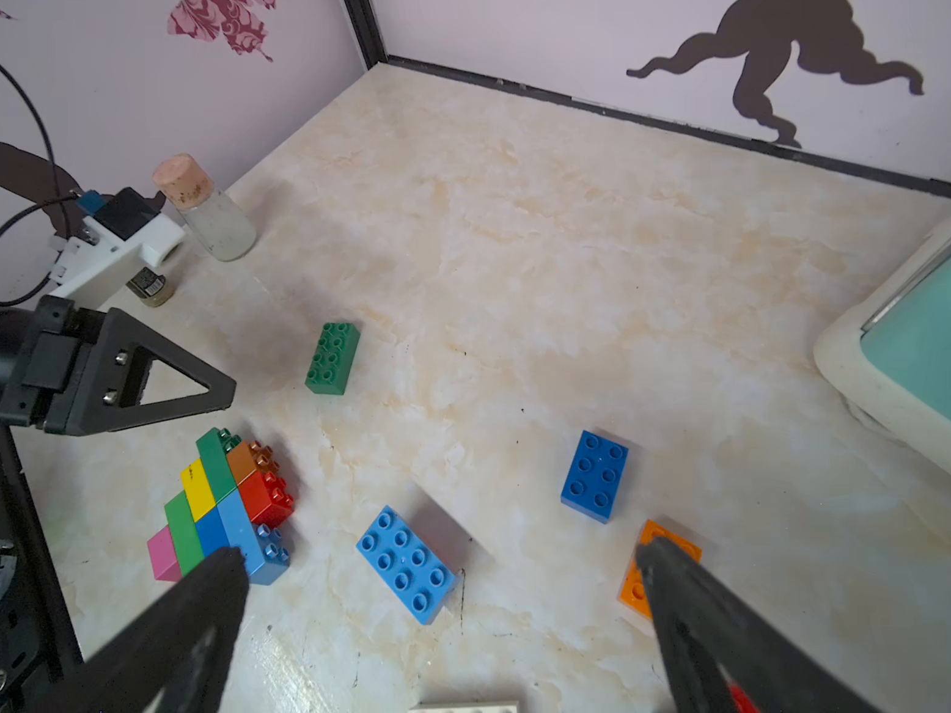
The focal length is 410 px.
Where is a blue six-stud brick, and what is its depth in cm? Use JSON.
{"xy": [598, 462], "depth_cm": 29.4}
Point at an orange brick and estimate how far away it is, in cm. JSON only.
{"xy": [631, 597], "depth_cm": 25.5}
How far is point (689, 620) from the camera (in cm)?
7.9
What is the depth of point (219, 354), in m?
0.462
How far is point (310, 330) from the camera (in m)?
0.452
